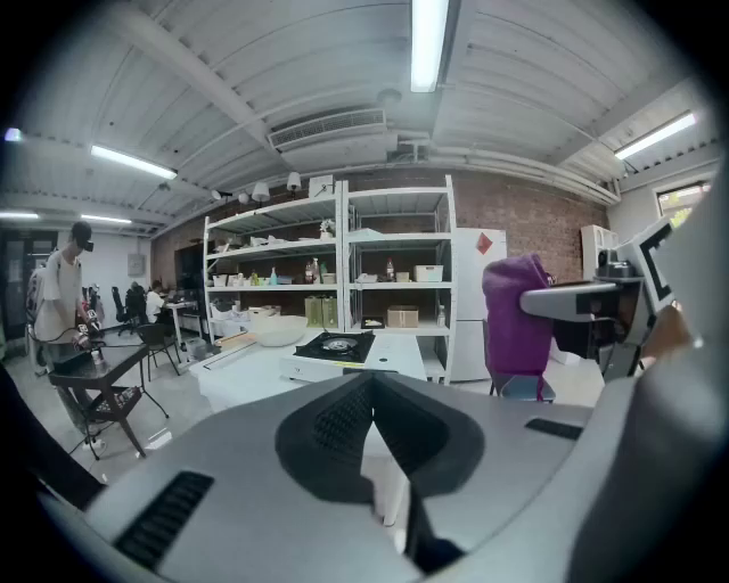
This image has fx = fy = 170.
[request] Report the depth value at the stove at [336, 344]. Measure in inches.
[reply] 22.0
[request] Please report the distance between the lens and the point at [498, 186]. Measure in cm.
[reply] 182.6
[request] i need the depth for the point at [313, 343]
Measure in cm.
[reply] 55.2
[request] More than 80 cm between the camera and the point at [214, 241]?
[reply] Yes.
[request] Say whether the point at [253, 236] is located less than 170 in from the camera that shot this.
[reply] Yes.
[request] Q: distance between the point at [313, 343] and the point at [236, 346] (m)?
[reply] 0.458
